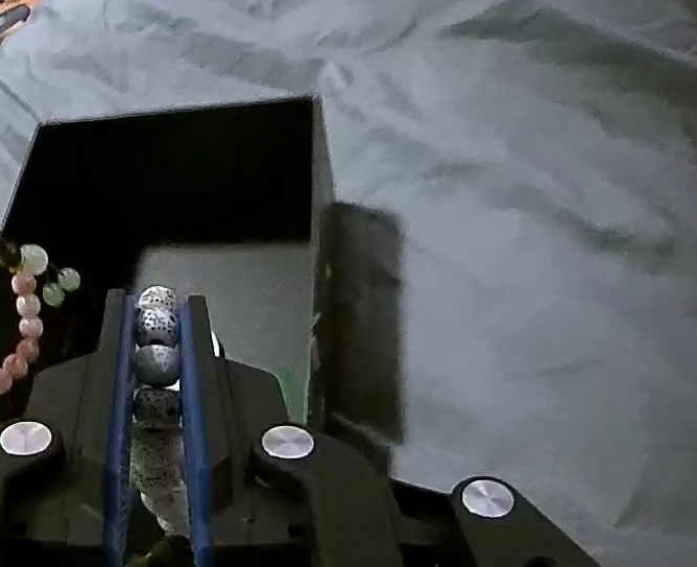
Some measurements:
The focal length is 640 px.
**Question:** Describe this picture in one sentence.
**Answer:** A black gripper with blue-lined jaws holds speckled beads by an open dark box on a wrinkled grey cloth, with a string of pink and green beads at the left.

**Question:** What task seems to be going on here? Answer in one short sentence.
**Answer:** The gripper seems to be moving a string of beads into or out of a box.

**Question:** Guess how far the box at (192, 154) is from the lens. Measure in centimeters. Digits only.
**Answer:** 24.8

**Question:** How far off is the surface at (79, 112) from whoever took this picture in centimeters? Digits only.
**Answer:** 29.3

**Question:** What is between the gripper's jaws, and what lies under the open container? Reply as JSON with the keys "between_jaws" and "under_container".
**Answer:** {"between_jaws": "speckled white and grey beads", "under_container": "grey cloth"}

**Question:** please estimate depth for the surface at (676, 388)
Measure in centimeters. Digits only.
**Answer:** 20.5

